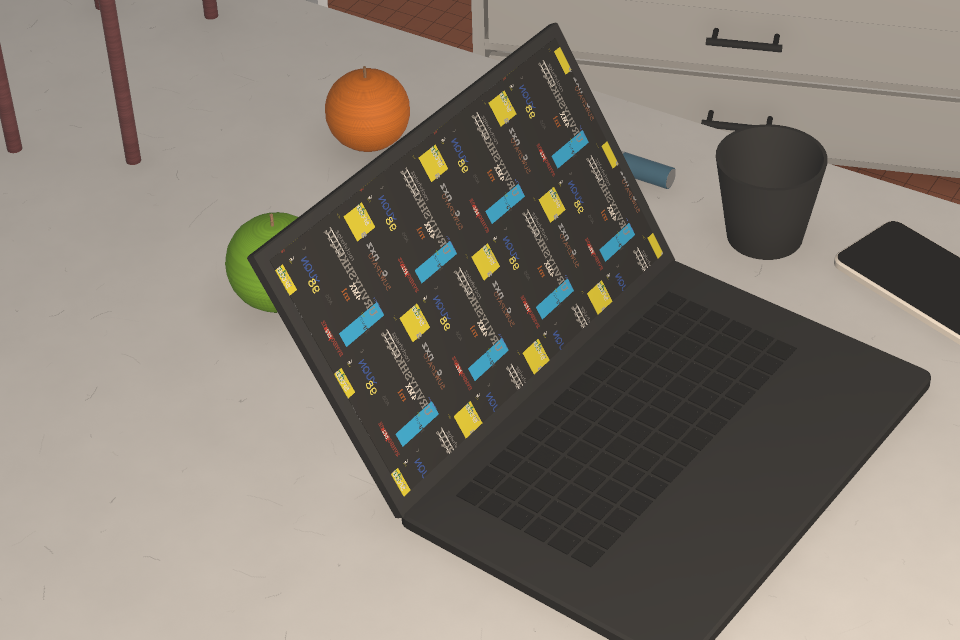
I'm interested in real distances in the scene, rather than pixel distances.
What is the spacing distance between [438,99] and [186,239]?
27.2 centimetres

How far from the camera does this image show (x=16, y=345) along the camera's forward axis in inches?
60.25

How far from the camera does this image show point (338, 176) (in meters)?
1.680

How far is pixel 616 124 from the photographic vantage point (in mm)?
1726

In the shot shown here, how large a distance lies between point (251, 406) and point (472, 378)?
0.169m

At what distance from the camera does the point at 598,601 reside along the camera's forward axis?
1310 mm

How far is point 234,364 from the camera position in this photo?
150.8cm

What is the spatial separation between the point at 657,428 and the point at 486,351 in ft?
0.431

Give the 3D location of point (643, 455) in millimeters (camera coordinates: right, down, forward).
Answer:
(113, 93, 1408)

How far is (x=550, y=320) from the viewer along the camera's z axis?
1477 millimetres

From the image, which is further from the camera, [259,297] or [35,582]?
[259,297]

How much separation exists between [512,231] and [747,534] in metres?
0.279

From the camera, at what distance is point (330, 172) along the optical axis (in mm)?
1685

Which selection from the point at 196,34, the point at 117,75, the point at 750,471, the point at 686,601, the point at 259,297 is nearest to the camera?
the point at 686,601

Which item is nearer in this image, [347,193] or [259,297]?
[347,193]

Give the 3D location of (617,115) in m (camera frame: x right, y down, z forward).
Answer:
(0.117, -0.174, 1.736)

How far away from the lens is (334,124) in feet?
5.494

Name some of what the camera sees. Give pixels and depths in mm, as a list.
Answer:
- cup (769,210): 1542 mm
